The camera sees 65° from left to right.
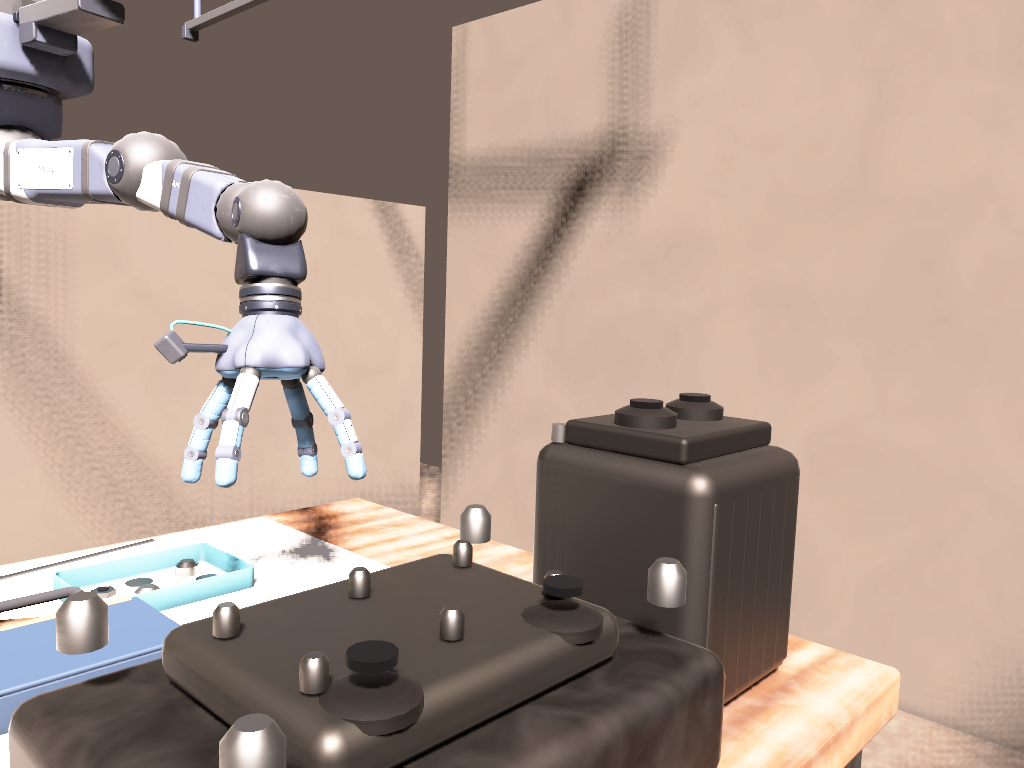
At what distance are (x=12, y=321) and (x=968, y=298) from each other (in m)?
3.022

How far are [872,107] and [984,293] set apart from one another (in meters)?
0.617

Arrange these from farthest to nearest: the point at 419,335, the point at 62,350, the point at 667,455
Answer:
1. the point at 419,335
2. the point at 62,350
3. the point at 667,455

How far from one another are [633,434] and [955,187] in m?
1.932

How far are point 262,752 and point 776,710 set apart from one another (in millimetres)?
517

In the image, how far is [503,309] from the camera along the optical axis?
335.7cm

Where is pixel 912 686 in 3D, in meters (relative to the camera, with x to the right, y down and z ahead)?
(1.150, 0.869, 2.330)

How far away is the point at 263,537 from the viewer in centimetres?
114.1

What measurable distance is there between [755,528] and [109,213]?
9.722 feet

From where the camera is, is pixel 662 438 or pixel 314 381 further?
pixel 314 381

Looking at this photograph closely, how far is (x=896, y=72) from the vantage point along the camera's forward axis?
227.1 centimetres

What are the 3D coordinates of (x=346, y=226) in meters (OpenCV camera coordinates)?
(-0.769, -0.732, 3.770)

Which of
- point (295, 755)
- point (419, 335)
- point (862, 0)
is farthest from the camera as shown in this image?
point (419, 335)

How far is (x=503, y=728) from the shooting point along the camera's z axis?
47.6 cm

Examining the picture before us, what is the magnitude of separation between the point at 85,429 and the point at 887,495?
2760mm

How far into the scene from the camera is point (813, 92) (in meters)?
2.433

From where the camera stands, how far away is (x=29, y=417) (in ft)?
9.436

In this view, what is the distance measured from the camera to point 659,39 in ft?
9.134

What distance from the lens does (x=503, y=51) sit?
129.13 inches

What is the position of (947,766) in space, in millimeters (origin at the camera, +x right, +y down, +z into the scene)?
(1113, 978, 2073)

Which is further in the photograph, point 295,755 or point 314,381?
point 314,381

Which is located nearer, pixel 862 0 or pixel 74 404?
pixel 862 0

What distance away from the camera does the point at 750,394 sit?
2.624 meters
